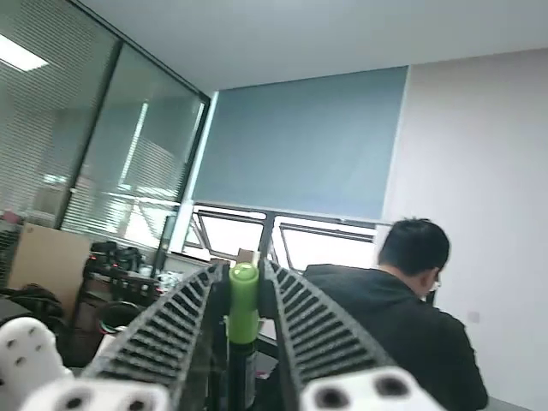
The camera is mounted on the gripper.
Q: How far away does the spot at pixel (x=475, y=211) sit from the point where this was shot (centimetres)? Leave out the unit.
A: 181.9
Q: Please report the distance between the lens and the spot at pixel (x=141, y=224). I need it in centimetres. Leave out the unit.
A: 300.3
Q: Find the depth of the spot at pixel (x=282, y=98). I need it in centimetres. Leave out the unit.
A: 280.7
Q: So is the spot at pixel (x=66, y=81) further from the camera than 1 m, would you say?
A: yes
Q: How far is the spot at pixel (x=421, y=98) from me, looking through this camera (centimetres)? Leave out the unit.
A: 215.4
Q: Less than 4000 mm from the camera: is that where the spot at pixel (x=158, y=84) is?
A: yes
